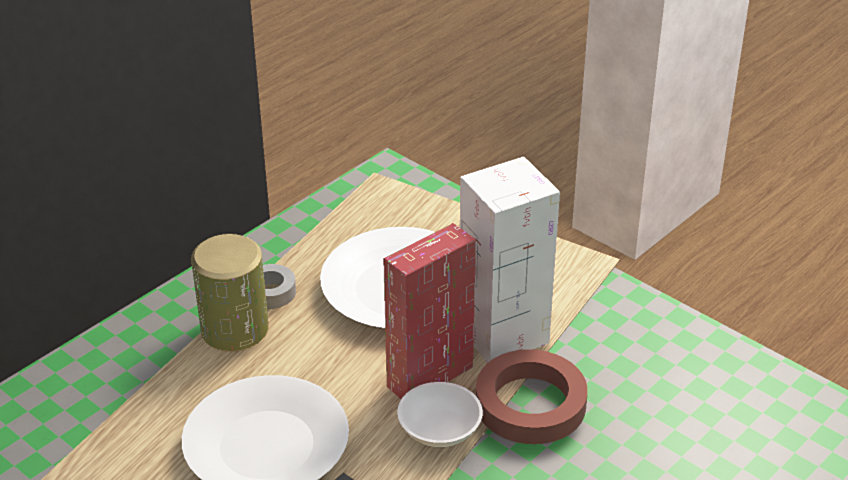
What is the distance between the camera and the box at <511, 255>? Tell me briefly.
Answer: Maybe 1.42 m.
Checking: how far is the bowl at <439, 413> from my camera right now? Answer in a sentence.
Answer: The camera is 1.44 m from the bowl at <439, 413>.
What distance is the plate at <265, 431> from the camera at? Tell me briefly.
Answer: 1.42 m, roughly.
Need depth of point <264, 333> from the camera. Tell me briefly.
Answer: About 1.53 m from the camera.
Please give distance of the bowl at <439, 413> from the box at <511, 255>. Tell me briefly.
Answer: About 0.18 m, straight-line.
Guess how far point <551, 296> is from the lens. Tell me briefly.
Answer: 1.49 m from the camera.
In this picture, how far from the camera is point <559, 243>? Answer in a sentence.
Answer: I'd estimate 1.67 m.
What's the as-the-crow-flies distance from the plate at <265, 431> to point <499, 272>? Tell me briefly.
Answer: Roughly 0.29 m in a straight line.
